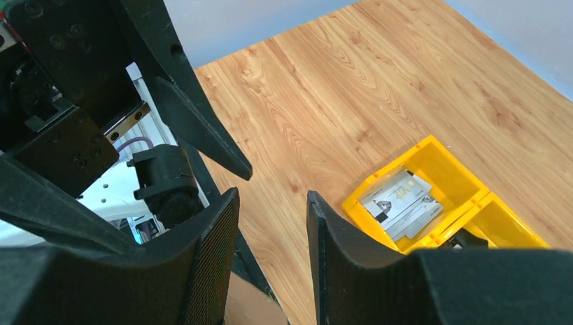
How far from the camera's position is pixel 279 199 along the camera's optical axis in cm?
51.5

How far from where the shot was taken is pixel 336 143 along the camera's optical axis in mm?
563

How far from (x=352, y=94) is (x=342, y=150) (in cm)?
13.3

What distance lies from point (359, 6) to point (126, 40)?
2.345 ft

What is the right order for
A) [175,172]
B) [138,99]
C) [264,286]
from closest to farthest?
[138,99] < [175,172] < [264,286]

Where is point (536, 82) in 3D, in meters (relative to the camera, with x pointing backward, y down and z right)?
(-0.632, -0.170, 0.530)

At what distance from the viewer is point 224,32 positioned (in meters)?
0.646

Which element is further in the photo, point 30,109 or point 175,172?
point 175,172

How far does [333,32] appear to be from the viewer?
2.276 ft

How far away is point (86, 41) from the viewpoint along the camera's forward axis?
5.42 inches

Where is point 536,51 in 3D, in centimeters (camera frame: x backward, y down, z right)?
(-63.1, -23.5, 53.2)

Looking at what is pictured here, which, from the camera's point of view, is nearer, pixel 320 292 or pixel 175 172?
pixel 320 292

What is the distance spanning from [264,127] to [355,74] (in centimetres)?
23.4

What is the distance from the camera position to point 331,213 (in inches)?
4.40

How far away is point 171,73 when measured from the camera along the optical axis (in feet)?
0.500

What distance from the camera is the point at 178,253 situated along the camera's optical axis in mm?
73

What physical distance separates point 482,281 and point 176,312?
5.8 cm

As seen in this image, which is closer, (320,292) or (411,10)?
(320,292)

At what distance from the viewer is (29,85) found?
13.7 centimetres

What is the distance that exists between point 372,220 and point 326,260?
1.303 ft

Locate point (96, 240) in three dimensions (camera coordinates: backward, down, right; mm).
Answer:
(-129, 34, -82)

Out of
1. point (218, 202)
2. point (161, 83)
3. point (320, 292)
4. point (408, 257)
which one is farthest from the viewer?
point (161, 83)

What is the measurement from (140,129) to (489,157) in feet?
2.154
